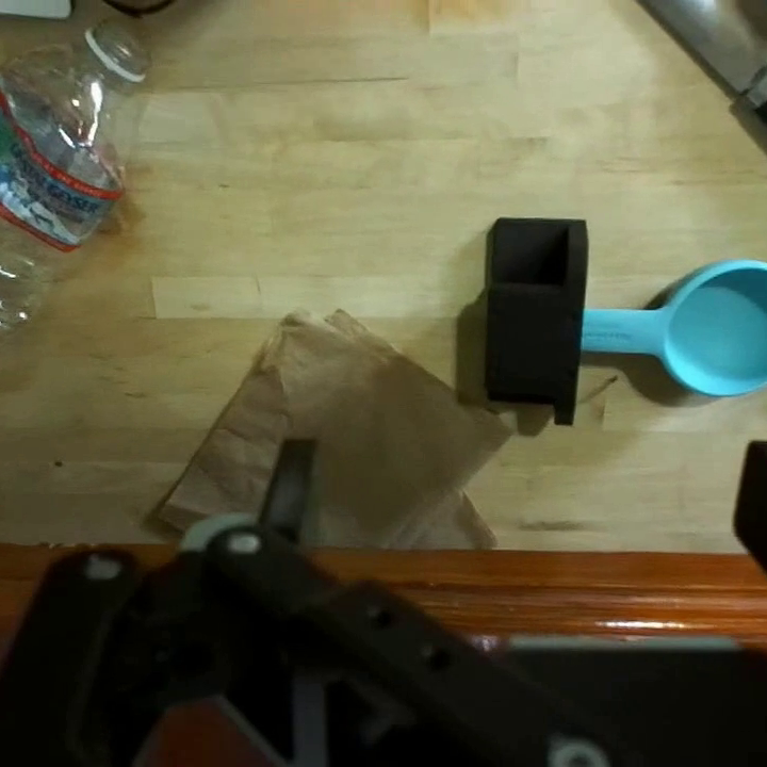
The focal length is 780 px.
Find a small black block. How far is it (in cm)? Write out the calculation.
Location: (536, 321)
Endpoints: (526, 403), (539, 219)
Size in the image = √((539 − 526)² + (403 − 219)²) = 184 px
Physical size ≈ 9.2 cm
Distance from the camera = focal length × physical size ÷ size in the image = 780 × 9.2 ÷ 184 = 39.0 cm
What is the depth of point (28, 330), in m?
0.434
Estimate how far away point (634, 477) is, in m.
0.453
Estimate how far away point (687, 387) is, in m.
0.401
